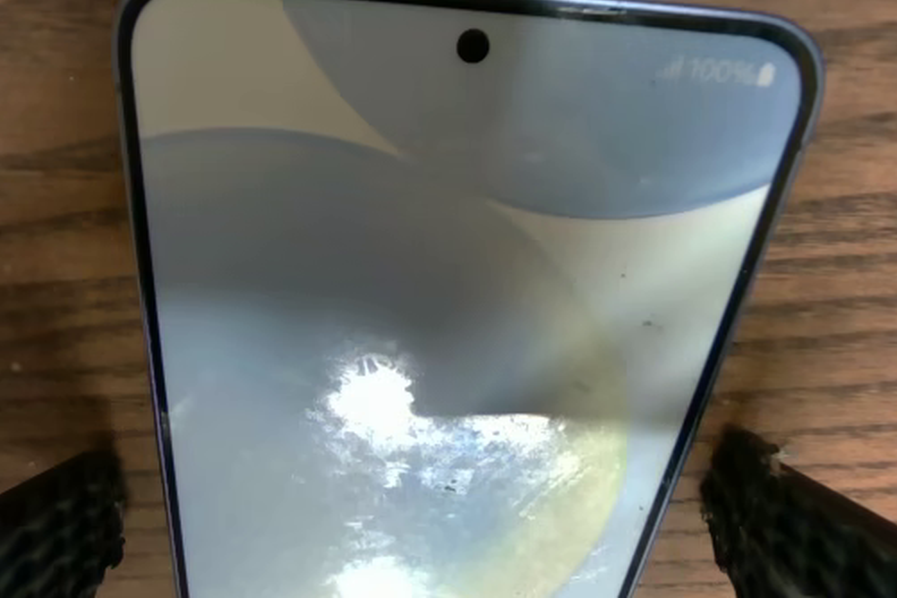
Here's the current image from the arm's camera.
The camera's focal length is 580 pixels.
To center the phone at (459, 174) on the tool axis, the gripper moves 8 mm right and 53 mm up.
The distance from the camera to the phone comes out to 67 mm.
